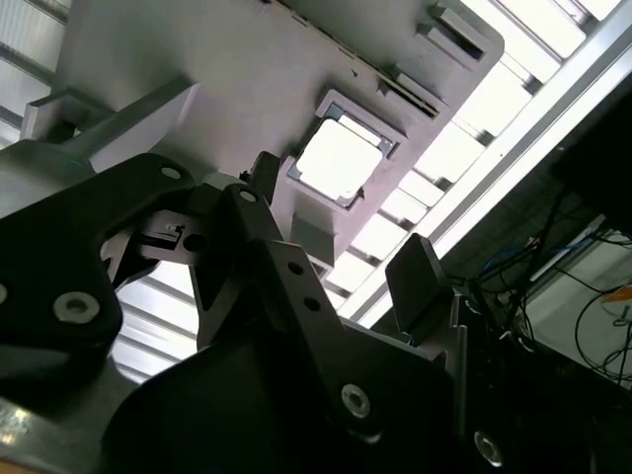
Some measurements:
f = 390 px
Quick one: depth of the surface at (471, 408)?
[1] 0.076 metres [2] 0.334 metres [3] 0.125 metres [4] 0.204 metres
1
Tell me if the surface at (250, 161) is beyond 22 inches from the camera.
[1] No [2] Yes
1
